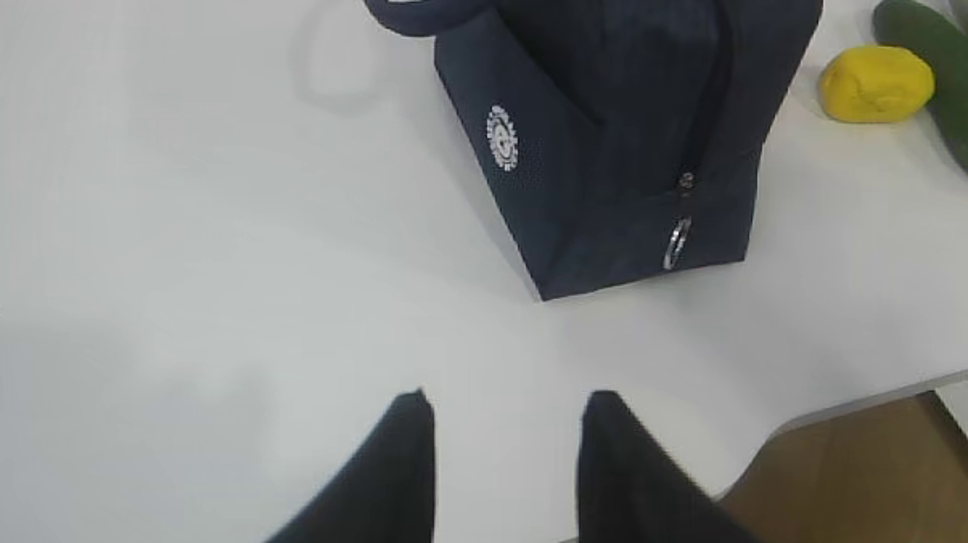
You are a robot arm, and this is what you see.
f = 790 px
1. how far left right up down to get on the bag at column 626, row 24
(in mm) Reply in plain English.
Jog 51 millimetres right and 39 millimetres up.
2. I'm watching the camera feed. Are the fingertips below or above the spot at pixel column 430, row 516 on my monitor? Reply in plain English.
In the picture, the fingertips are above the spot at pixel column 430, row 516.
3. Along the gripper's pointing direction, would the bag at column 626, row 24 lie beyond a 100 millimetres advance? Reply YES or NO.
YES
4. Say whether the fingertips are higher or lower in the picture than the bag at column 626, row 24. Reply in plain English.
In the picture, the fingertips appear lower than the bag at column 626, row 24.
